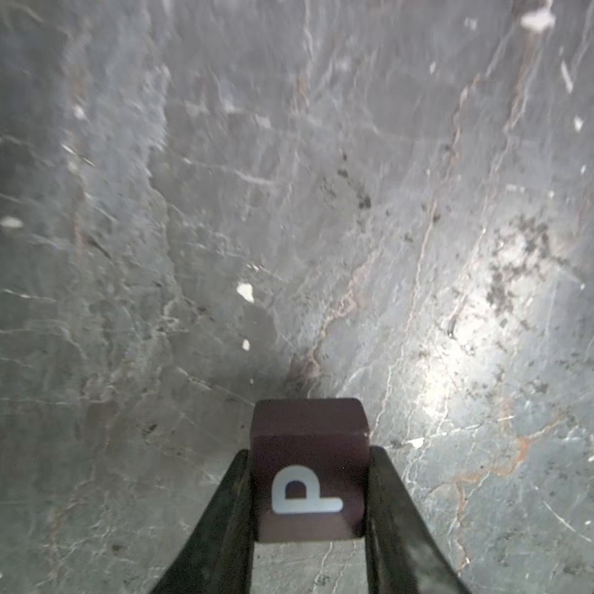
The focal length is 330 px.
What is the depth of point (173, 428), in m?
0.111
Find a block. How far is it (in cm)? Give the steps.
Position in the image: (307, 436)
Endpoints: (251, 471), (367, 469)
Span in pixels = √((367 − 251)² + (471 − 469)²) = 116 px
Real span ≈ 2.9 cm
Distance = focal length × real span / span in pixels = 330 × 2.9 / 116 = 8.2 cm
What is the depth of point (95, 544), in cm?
11.8
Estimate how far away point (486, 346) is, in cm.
11.2
